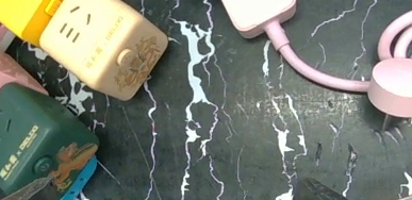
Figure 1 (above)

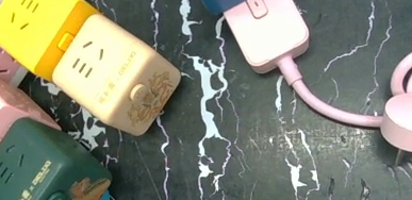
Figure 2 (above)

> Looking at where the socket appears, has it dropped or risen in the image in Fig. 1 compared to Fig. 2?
risen
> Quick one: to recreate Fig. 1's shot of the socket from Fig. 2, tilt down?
yes
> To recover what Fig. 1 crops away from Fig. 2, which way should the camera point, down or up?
up
